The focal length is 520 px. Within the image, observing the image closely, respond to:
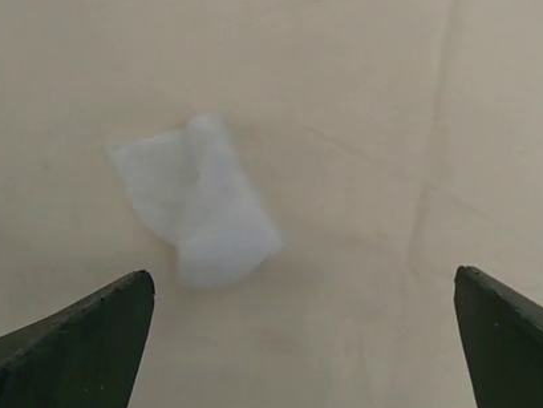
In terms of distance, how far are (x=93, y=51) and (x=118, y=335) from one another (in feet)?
0.405

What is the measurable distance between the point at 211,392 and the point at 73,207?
0.092 metres

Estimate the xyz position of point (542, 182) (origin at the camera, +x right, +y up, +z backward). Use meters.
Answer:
(0.144, 0.011, -0.260)

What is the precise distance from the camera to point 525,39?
0.841 feet

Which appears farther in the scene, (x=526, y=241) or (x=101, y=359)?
(x=526, y=241)

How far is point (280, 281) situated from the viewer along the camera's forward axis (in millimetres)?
224

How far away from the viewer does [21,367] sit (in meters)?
0.090

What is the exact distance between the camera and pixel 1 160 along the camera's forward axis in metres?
0.199

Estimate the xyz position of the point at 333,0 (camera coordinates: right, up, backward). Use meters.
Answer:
(0.028, 0.090, -0.225)

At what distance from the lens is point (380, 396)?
0.236 m

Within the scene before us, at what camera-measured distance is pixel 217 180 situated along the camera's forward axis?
0.712 feet

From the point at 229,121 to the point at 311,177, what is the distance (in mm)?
43

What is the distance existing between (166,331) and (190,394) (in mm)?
27

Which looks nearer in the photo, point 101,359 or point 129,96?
point 101,359

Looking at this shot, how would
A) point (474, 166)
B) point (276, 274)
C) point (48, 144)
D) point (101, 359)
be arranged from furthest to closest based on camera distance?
1. point (474, 166)
2. point (276, 274)
3. point (48, 144)
4. point (101, 359)

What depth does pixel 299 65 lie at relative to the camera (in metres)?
0.223

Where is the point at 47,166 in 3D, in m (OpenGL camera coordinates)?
(-0.083, 0.014, -0.203)

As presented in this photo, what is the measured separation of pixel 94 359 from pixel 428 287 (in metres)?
0.169

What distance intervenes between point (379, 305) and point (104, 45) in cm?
15.9

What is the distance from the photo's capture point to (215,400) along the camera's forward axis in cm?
21.7

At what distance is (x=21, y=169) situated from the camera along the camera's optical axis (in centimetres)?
20.1

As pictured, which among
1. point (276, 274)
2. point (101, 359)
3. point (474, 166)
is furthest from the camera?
point (474, 166)
